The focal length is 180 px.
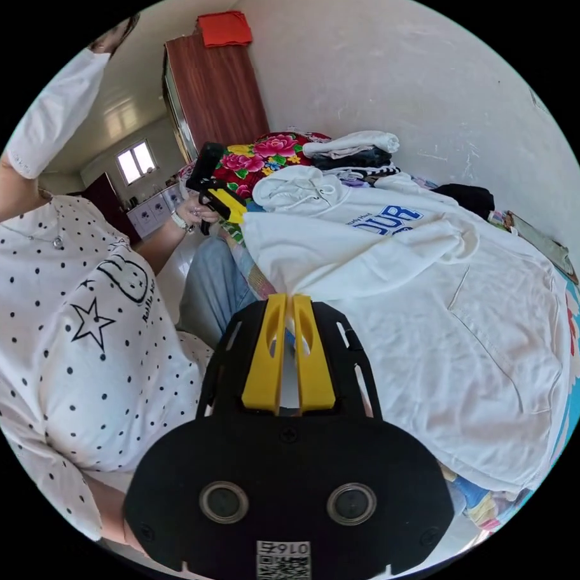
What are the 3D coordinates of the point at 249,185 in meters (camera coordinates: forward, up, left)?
(0.761, 0.495, 0.190)

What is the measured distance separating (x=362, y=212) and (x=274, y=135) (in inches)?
39.14

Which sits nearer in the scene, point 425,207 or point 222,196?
point 222,196

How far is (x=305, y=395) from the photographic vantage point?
0.06 meters

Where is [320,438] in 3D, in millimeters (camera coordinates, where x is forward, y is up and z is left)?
(42, -44, -9)

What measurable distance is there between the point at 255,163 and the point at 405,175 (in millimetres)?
735

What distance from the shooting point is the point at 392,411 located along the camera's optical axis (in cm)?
14.2

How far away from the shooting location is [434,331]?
18.1cm

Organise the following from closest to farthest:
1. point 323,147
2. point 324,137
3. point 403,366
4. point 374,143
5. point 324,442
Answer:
1. point 324,442
2. point 403,366
3. point 374,143
4. point 323,147
5. point 324,137

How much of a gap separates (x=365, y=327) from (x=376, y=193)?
0.48 m

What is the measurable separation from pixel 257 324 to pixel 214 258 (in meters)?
0.52

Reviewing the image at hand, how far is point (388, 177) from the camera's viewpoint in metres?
0.57

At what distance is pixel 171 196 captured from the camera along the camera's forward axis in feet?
10.26

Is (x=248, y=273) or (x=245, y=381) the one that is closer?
(x=245, y=381)

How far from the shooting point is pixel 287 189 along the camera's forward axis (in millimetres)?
607

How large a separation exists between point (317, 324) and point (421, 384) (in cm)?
16.2

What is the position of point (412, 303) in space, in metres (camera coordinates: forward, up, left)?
(0.219, -0.018, -0.172)

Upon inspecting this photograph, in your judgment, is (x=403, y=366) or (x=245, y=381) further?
(x=403, y=366)

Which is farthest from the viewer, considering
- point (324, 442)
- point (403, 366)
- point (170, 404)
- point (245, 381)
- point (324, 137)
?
point (324, 137)

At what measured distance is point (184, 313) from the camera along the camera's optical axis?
48.1cm

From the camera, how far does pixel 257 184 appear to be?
1.949ft

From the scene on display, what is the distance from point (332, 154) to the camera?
68.1 centimetres
